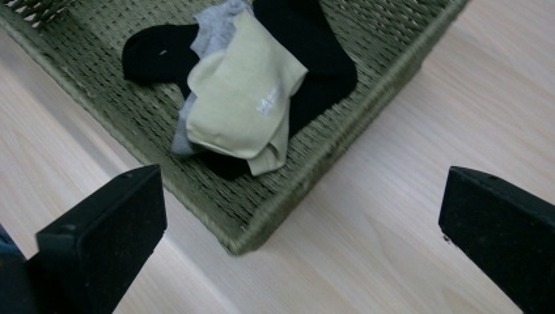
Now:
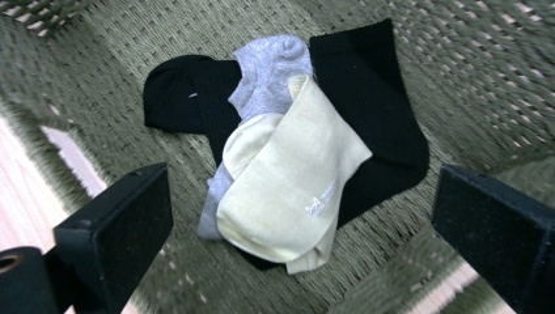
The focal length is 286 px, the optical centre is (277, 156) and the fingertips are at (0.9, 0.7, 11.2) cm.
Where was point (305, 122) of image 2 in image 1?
[247, 42]
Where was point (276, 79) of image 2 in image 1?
[228, 30]
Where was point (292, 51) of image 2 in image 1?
[238, 9]
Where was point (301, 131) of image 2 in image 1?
[245, 49]
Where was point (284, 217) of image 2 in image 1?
[240, 117]
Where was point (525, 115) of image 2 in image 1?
[413, 20]
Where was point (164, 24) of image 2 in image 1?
[137, 9]
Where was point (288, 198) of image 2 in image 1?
[241, 102]
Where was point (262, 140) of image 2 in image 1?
[217, 64]
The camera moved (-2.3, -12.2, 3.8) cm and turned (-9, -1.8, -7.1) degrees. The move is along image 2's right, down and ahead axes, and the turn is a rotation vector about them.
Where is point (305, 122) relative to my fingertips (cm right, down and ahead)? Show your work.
Match in image 1: (247, 42)
Lens distortion: small
Corrected for the turn = (247, 42) rotated by (9, 1.8, 7.1) degrees = (272, -16)
Parallax in y = -16 - 122 = -138 px
Pixels from centre = -16 - 156 = -172 px
Depth = (focal length * move down - pixels from centre * move ahead) / parallax = (286 * (-12.2) - (-172) * 3.8) / (-138) = (-3489.2 - (-653.6)) / (-138) = -2835.6 / (-138) = 20.5 cm
Right of the camera = (x - centre x) * depth / focal length = (305 - 277) * 20.5 / 286 = 2.0 cm
Down from the camera = (y - centre y) * depth / focal length = (122 - 156) * 20.5 / 286 = -2.4 cm
From the fingertips = (right, down, depth) - fingertips = (2.0, -2.4, 20.5) - (0.9, 0.7, 11.2) = (1.1, -3.1, 9.3) cm
Would closing now pinch that exact spot? no
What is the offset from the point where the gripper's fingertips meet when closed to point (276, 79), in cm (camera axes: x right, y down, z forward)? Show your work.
Match in image 1: (228, 30)
Lens distortion: small
Corrected for the turn = (228, 30) rotated by (9, 1.8, 7.1) degrees = (253, -33)
Parallax in y = -33 - 79 = -112 px
Pixels from centre = -33 - 156 = -189 px
Depth = (focal length * move down - pixels from centre * move ahead) / parallax = (286 * (-12.2) - (-189) * 3.8) / (-112) = (-3489.2 - (-718.2)) / (-112) = -2771 / (-112) = 24.7 cm
Right of the camera = (x - centre x) * depth / focal length = (276 - 277) * 24.7 / 286 = -0.1 cm
Down from the camera = (y - centre y) * depth / focal length = (79 - 156) * 24.7 / 286 = -6.6 cm
From the fingertips = (right, down, depth) - fingertips = (-0.1, -6.6, 24.7) - (0.9, 0.7, 11.2) = (-1.0, -7.3, 13.5) cm
Would closing now pinch that exact spot? no
